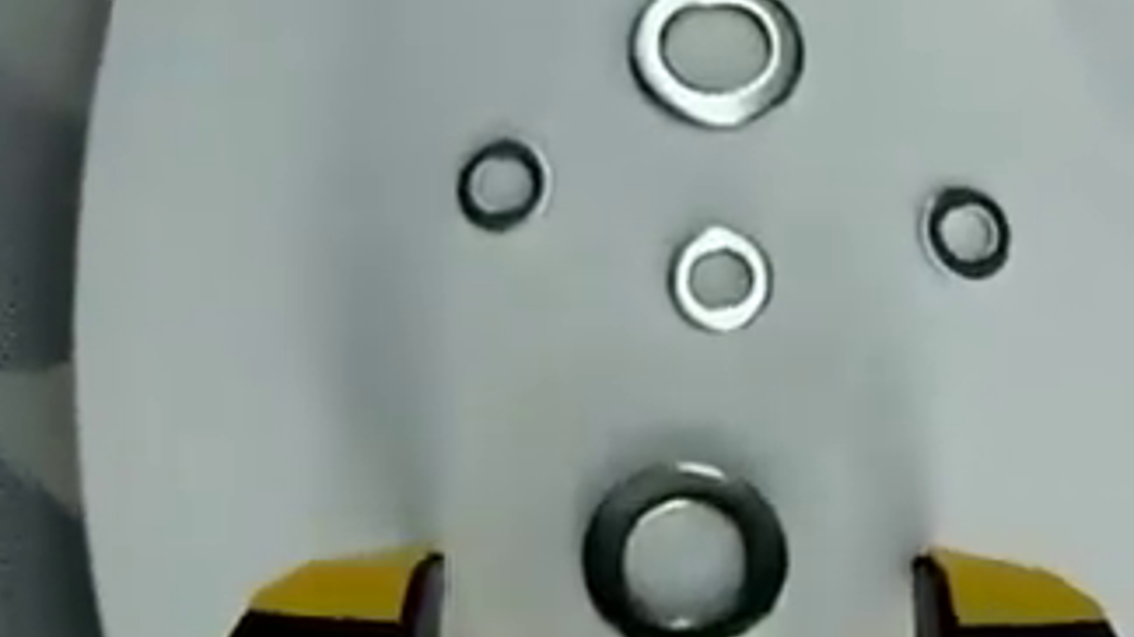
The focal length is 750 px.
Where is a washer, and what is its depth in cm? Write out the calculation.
Location: (722, 110)
Edges: (631, 52), (799, 52)
Apparent size = 799 − 631 = 168 px
True size ≈ 3.4 cm
Depth = focal length × true size / apparent size = 750 × 3.4 / 168 = 15.2 cm
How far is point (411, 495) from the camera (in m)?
0.124
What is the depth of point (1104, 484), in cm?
11.7
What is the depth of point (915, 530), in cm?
11.8
